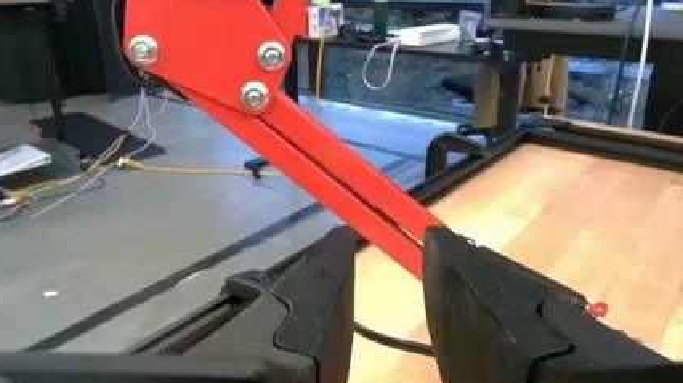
pixel (446, 175) z distance from camera:
24.7 inches
closer one (pixel (124, 95), pixel (513, 295)):
pixel (513, 295)
estimated 3D distance, pixel (513, 295) to pixel (315, 181):
4.7 inches
farther from lens, pixel (456, 10) or pixel (494, 204):
pixel (456, 10)
pixel (249, 314) z-depth:
2.7 inches
pixel (315, 181) distance from viewpoint:
7.4 inches
